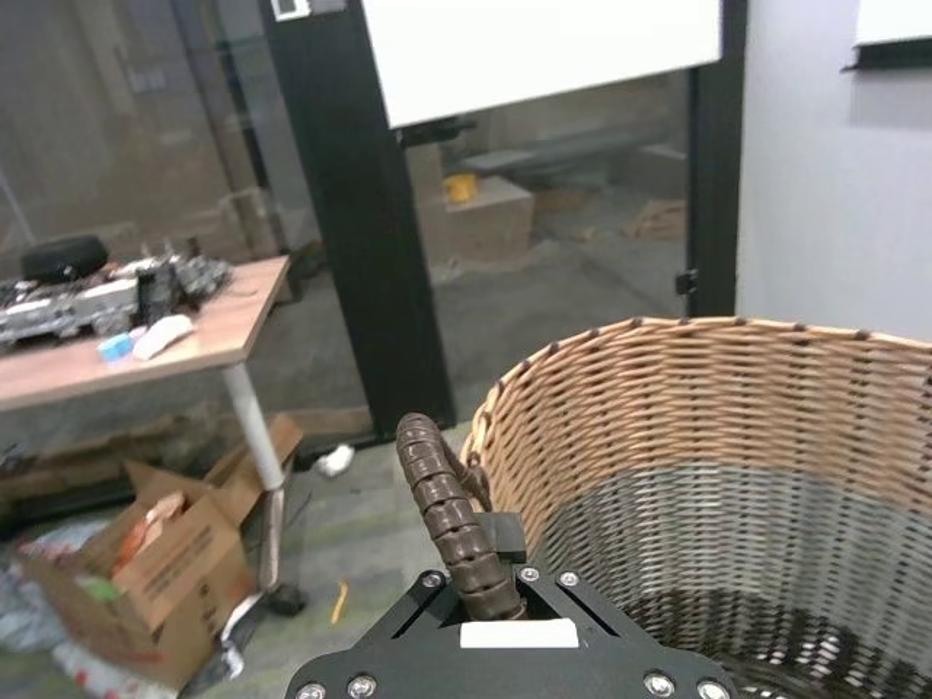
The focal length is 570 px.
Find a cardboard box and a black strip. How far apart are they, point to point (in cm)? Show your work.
Cardboard box: pixel (182, 586), depth ≈ 124.7 cm
Black strip: pixel (351, 156), depth ≈ 162.2 cm
Offset across the image ≈ 111.5 cm
Depth offset = 162.2 - 124.7 = 37.5 cm
Total distance = √(offset across the image² + depth offset²) = √(111.5² + 37.5²) = 117.6 cm
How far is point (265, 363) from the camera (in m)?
1.860
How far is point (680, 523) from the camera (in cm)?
33.9
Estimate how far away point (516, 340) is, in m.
2.001
